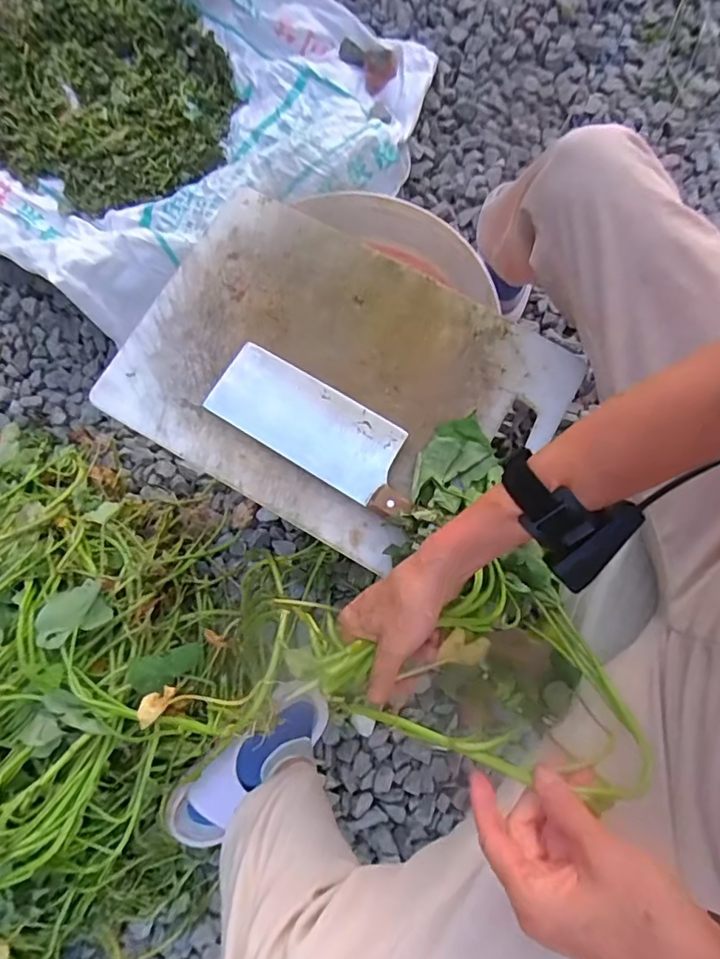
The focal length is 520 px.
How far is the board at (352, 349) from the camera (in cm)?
49.8
